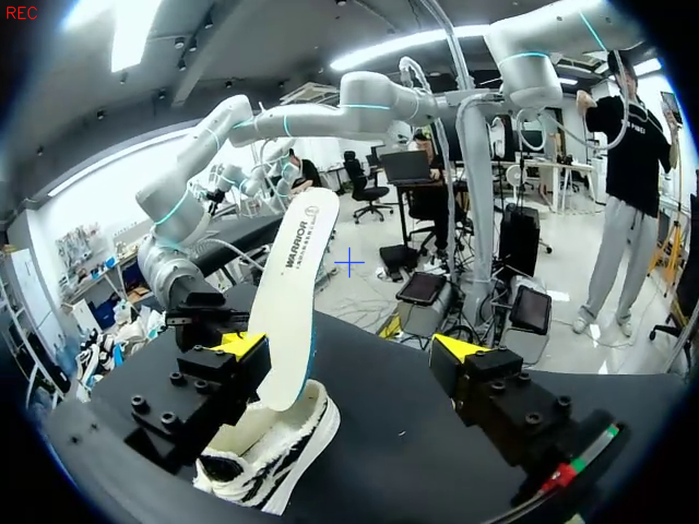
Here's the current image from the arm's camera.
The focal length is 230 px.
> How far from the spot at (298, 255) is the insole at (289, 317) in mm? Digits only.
64
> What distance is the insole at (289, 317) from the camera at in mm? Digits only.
213
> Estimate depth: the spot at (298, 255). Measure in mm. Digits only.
237
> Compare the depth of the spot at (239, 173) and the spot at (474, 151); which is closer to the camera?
spot at (474, 151)
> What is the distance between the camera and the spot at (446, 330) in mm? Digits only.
1123
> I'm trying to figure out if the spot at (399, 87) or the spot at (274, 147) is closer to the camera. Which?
spot at (399, 87)
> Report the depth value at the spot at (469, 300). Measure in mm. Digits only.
1072
